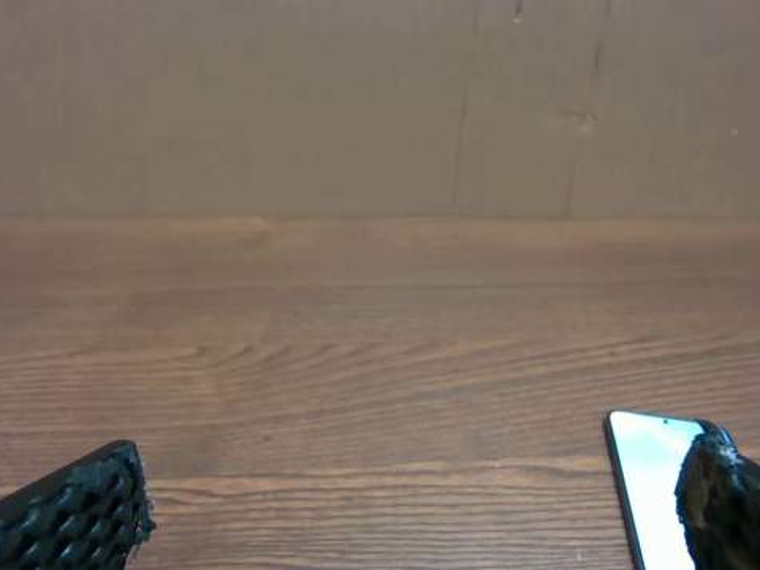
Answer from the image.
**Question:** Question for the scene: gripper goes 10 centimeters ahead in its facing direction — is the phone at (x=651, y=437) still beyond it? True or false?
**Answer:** true

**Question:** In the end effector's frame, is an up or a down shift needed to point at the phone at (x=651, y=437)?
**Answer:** down

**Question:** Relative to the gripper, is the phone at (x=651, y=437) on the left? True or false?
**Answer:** false

